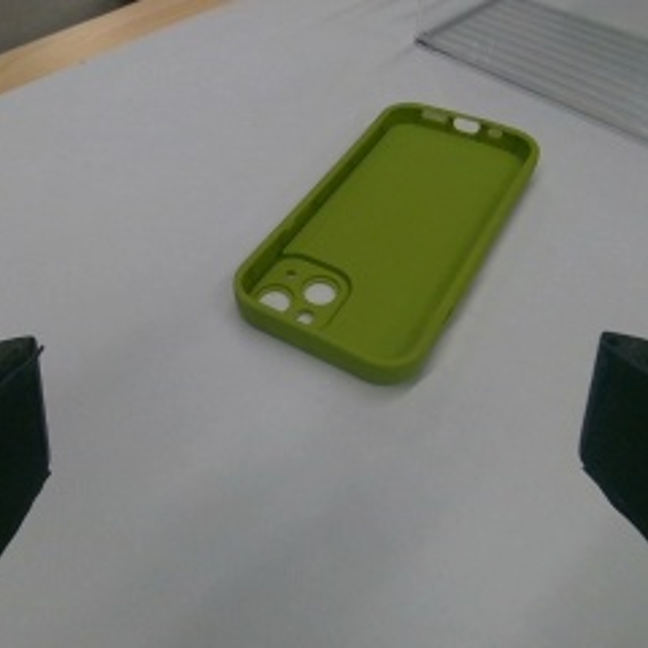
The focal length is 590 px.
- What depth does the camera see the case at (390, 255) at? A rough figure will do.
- The depth of the case at (390, 255) is 24 cm.
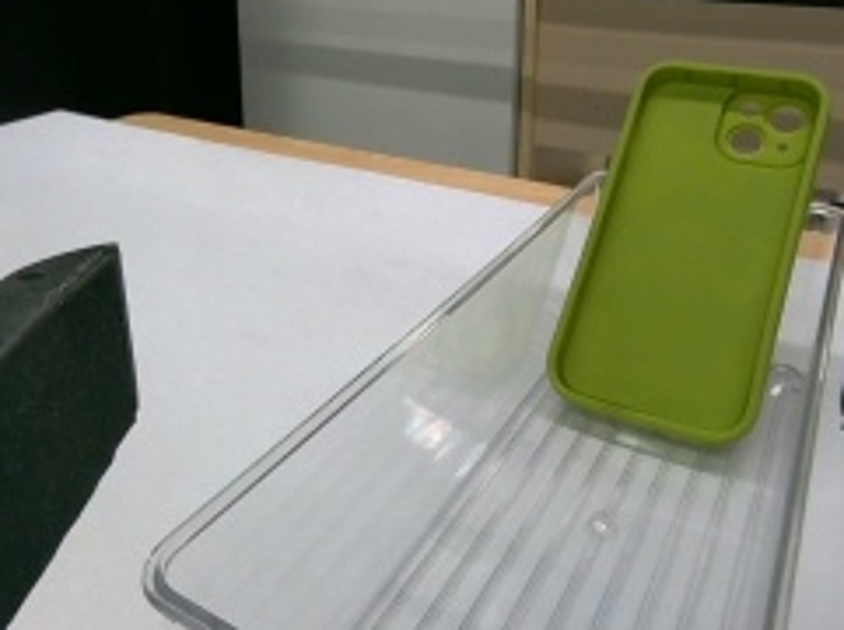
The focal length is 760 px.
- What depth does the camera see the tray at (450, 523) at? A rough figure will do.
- The depth of the tray at (450, 523) is 23 cm.
